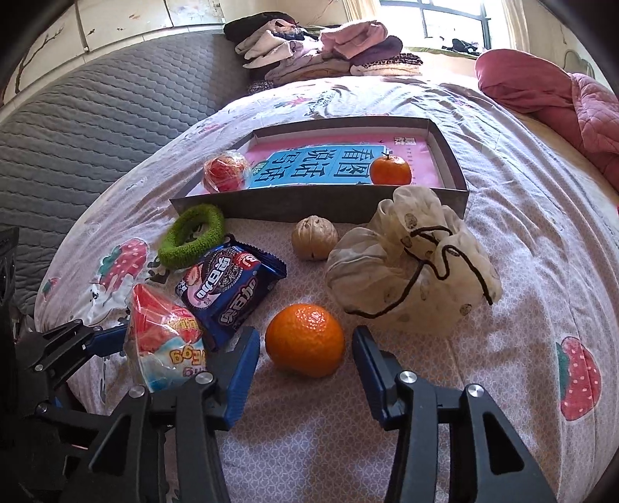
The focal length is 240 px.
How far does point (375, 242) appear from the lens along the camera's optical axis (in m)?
0.132

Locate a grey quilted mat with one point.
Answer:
[97,128]

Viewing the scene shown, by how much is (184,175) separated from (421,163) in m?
0.375

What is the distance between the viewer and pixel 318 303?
148 mm

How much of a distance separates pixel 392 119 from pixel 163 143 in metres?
0.855

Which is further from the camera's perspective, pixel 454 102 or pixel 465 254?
pixel 454 102

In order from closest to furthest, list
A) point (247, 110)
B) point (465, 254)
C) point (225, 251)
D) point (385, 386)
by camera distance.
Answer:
point (385, 386)
point (465, 254)
point (225, 251)
point (247, 110)

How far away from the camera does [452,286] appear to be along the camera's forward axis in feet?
0.316

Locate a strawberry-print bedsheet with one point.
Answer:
[522, 271]

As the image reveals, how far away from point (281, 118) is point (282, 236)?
0.426m

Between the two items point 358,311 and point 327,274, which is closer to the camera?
point 358,311

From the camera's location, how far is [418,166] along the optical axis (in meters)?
0.225

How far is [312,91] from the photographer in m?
0.617

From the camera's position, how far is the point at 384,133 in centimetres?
30.3

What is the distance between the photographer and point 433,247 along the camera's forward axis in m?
0.105

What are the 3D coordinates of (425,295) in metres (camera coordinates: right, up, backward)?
(0.054, -0.011, -0.099)

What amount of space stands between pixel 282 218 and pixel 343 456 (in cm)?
18.6

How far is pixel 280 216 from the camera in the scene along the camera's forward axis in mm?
208

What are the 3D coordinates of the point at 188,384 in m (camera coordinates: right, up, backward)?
(-0.043, -0.041, -0.071)
